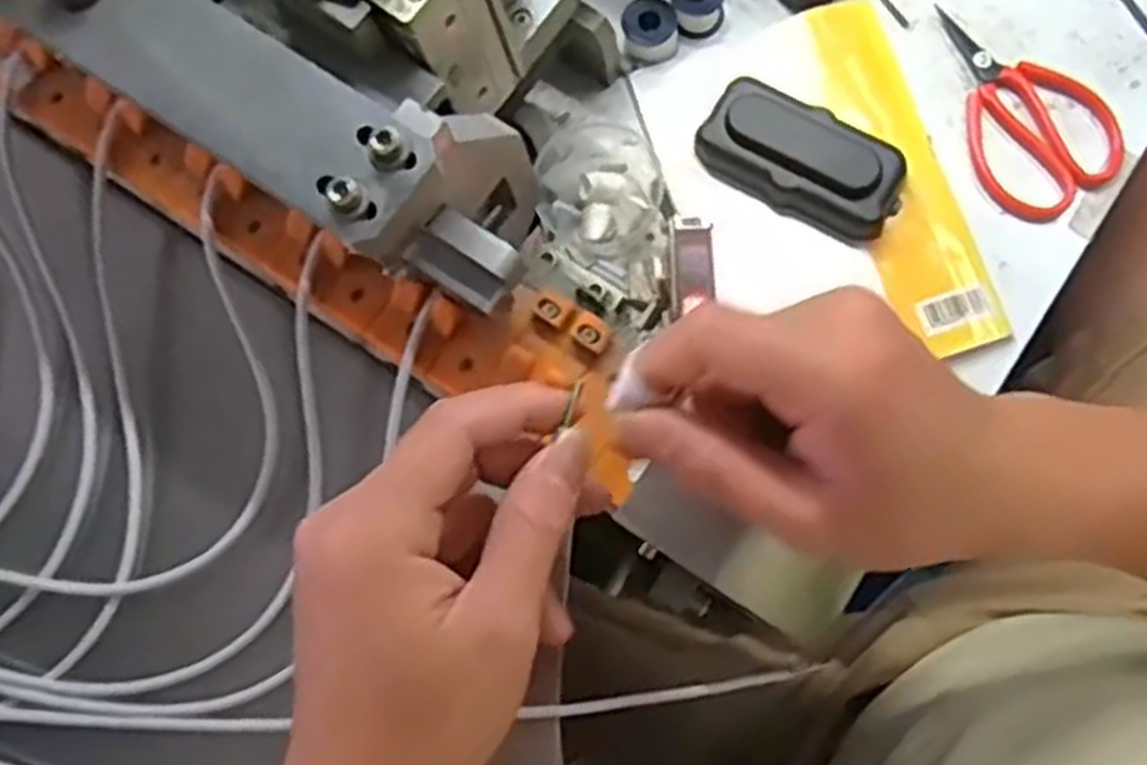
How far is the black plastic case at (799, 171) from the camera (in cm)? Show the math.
Endpoints: (711, 111), (895, 213)
Real size ≈ 11.1 cm
Size in pixels = √((895 - 711)² + (213 - 111)²) = 210 px
Focal length ≈ 970 px
Depth = focal length · real size / size in pixels = 970 · 11.1 / 210 = 51.3 cm
